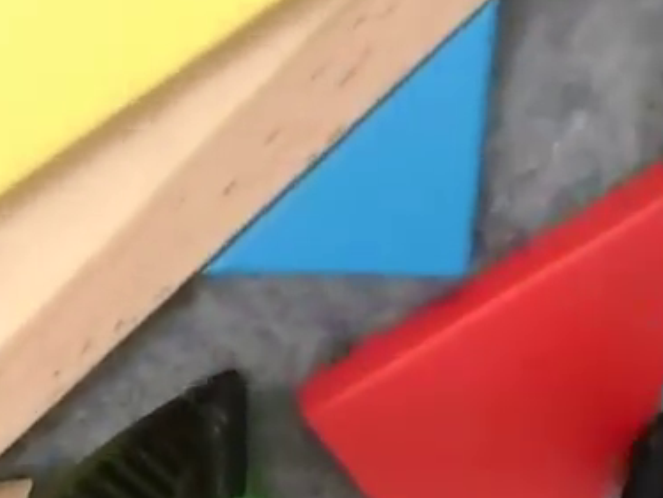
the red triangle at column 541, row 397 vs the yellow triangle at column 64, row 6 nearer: the yellow triangle
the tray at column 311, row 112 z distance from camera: 9.2 centimeters
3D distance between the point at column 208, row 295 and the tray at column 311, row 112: 3.1 centimeters
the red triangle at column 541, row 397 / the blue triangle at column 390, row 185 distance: 3.7 centimeters
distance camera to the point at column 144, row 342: 11.0 centimeters
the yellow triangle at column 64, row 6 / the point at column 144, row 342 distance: 4.7 centimeters
